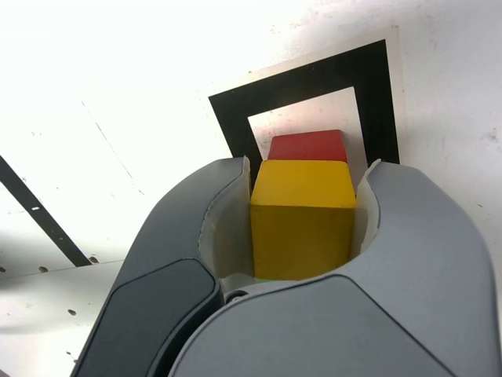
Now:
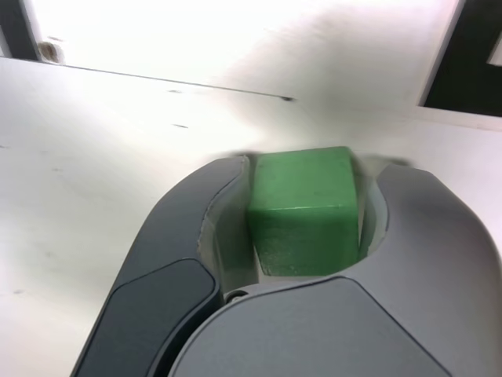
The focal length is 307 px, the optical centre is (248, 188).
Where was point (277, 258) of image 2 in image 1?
hidden
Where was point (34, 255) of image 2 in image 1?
hidden
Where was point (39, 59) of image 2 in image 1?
[90, 264]
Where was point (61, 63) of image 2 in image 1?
[100, 262]
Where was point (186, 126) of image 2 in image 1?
hidden
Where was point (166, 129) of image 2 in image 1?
hidden
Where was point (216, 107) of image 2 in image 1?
hidden
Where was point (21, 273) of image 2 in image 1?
hidden
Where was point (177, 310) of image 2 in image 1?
on the gripper
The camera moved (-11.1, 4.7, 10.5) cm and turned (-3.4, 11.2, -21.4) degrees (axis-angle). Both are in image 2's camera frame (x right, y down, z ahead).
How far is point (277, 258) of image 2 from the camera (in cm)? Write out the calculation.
Match in image 1: hidden, so can't triangulate
Estimated depth: about 12.6 cm
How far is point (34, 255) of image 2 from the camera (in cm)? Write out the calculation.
Match in image 1: hidden, so can't triangulate
Estimated depth: about 22.8 cm
